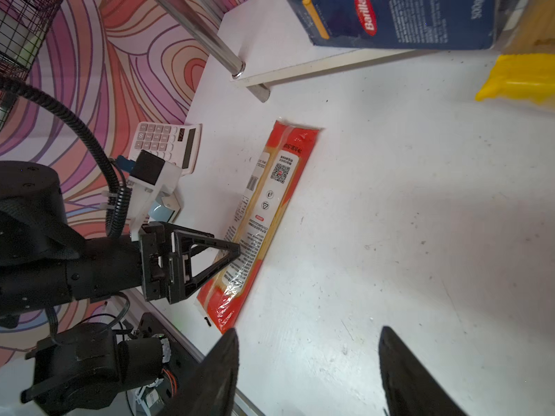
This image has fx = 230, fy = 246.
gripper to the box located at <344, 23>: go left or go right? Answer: I'm going with right.
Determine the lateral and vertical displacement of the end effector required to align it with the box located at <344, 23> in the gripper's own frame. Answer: Shift 1.7 inches right and 5.3 inches up.
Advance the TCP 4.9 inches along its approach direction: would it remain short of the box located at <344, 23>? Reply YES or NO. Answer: YES
